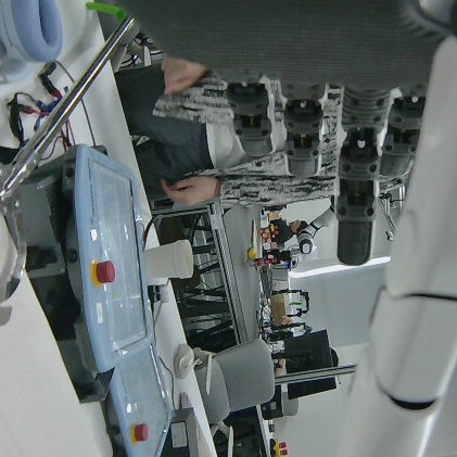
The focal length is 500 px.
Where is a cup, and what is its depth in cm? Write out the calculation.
Location: (170, 261)
Opposite edges: (169, 244), (169, 277)
Size in the image = 277 − 244 = 33 px
Actual size ≈ 6.8 cm
Distance = focal length × actual size ÷ size in the image = 500 × 6.8 ÷ 33 = 103.0 cm
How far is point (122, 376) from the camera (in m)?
0.848
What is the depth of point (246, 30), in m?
0.085
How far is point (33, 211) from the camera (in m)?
0.616
